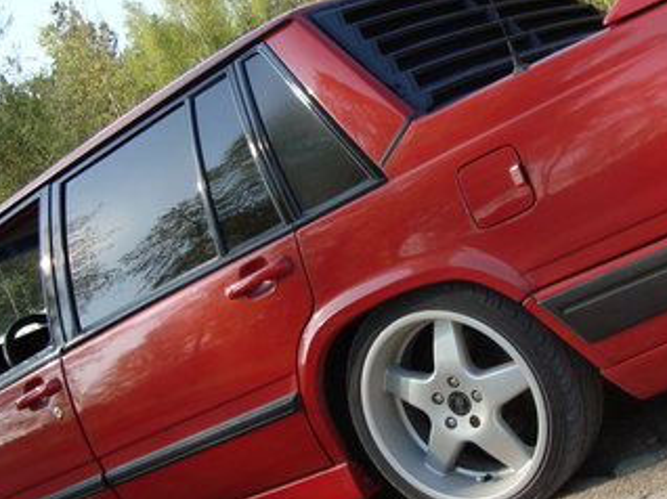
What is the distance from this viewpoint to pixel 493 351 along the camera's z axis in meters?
3.06

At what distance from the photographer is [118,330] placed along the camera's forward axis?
3.60 m

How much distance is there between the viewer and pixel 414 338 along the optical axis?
3152 millimetres

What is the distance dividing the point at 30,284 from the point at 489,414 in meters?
2.07

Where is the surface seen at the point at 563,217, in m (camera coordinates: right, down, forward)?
(0.63, -0.09, 2.71)

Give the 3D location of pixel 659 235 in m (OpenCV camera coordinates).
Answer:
(0.88, -0.04, 2.66)

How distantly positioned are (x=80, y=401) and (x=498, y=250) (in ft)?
5.78

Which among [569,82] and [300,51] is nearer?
[569,82]

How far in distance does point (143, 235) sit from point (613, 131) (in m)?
1.75

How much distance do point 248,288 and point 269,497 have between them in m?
0.78

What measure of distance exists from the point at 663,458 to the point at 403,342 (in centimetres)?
87

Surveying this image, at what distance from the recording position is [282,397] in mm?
3235

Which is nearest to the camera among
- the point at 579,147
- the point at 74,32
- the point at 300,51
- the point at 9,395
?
the point at 579,147

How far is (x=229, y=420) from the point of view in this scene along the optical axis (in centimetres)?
336

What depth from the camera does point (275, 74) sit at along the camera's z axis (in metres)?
3.23

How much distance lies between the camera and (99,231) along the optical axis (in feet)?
12.4

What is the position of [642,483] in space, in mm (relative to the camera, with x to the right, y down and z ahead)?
(911, 689, 2889)

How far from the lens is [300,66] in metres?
3.14

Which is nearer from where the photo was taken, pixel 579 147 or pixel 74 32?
pixel 579 147

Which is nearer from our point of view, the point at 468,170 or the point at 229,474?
the point at 468,170

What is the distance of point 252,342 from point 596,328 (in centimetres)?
111

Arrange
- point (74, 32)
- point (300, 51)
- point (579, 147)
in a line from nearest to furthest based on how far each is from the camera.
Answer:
point (579, 147) → point (300, 51) → point (74, 32)

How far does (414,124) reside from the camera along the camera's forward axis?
115 inches
